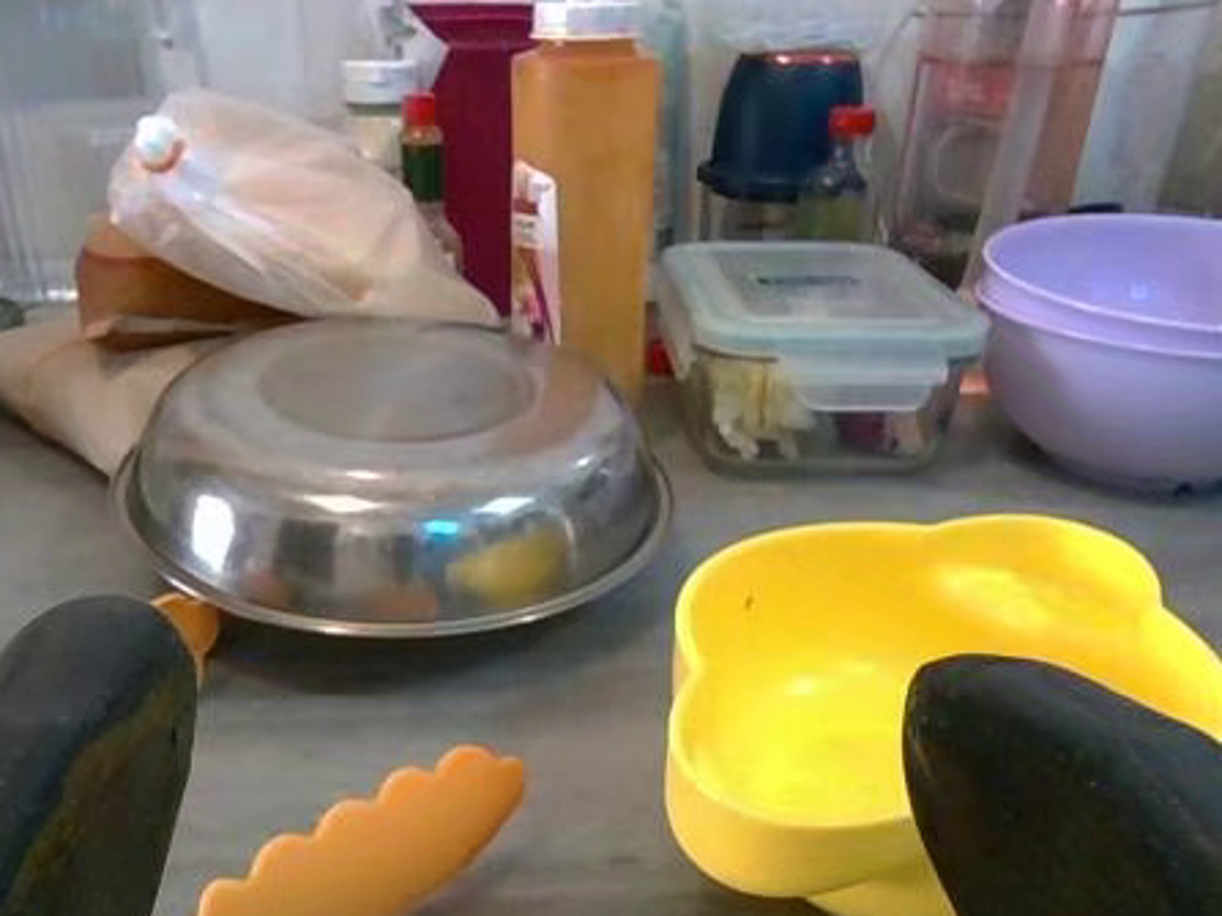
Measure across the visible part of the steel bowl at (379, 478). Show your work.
Actual size ≈ 17.5 cm
Endpoints: (116, 478), (662, 478)
Size in pixels = 662 - 116 = 546 px
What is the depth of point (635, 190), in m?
0.405
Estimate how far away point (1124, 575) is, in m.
0.251
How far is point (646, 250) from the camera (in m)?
0.421
